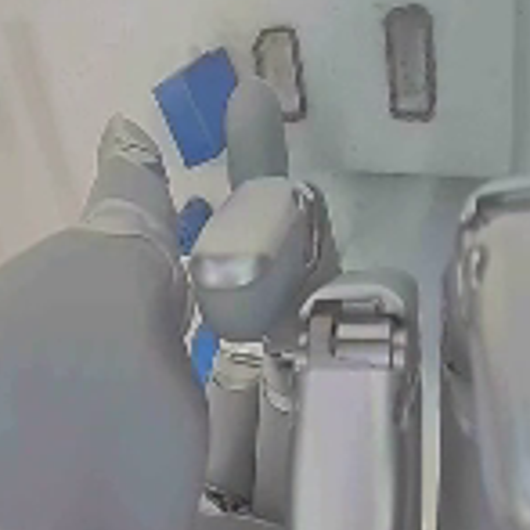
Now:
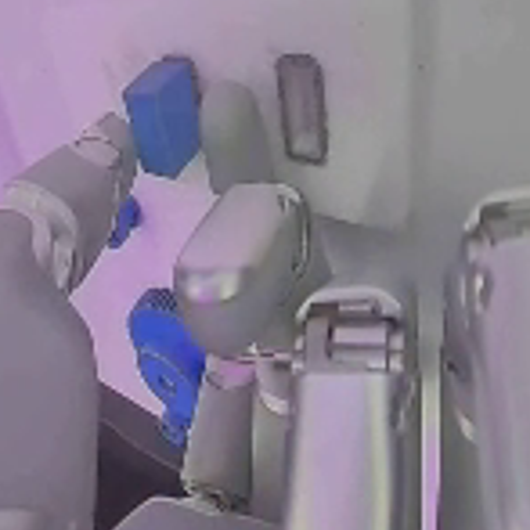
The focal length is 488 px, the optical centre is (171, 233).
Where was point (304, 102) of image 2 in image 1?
[412, 56]
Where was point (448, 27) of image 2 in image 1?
out of view
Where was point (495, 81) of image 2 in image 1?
out of view
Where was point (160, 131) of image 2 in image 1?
moved
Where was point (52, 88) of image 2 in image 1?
[121, 92]
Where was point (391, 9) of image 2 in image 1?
out of view
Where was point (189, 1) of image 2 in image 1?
out of view
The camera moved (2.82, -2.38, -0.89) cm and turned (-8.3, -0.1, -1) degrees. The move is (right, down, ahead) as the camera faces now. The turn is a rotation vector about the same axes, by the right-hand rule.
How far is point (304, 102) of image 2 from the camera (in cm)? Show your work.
In image 1: (412, 56)
Lens distortion: too large to triangulate
Depth ≈ 11.1 cm
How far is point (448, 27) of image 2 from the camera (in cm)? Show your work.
In image 1: out of view, so can't triangulate
Depth ≈ 8.8 cm
